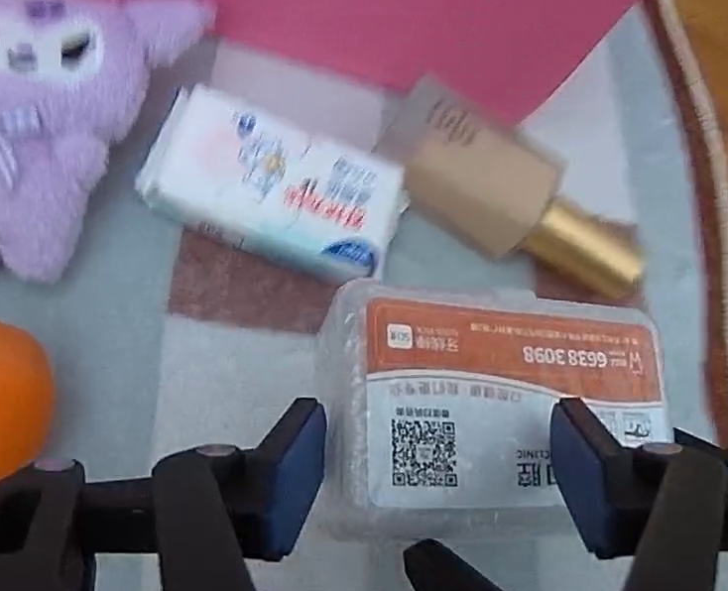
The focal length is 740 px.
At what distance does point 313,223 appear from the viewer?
0.236 meters

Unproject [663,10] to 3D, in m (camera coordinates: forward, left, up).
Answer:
(0.377, -0.169, 0.162)

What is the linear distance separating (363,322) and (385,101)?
157 millimetres

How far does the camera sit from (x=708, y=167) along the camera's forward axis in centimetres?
34.1

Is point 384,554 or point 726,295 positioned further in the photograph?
point 726,295

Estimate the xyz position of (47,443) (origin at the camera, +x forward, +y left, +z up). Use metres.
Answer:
(0.206, 0.095, -0.045)

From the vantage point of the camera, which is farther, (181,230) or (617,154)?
(617,154)

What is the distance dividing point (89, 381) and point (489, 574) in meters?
0.143

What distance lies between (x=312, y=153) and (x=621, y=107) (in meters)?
0.172

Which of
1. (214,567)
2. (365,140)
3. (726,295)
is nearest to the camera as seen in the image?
(214,567)

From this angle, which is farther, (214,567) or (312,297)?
(312,297)

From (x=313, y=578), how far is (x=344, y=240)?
0.351 ft

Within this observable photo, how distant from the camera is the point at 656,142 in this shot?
0.334 m

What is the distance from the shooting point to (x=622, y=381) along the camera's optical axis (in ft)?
0.544

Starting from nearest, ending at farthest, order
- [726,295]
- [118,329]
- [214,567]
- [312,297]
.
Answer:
[214,567] < [118,329] < [312,297] < [726,295]

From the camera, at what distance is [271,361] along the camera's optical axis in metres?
0.238

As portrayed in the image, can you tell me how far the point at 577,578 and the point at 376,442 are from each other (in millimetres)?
141

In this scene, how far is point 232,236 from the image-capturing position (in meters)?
0.237

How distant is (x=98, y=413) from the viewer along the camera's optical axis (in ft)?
0.703

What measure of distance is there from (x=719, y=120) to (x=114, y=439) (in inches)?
13.38

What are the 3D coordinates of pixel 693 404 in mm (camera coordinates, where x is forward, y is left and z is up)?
(286, -136, -47)

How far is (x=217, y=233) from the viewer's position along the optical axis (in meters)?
0.238

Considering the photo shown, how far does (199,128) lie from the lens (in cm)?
23.5
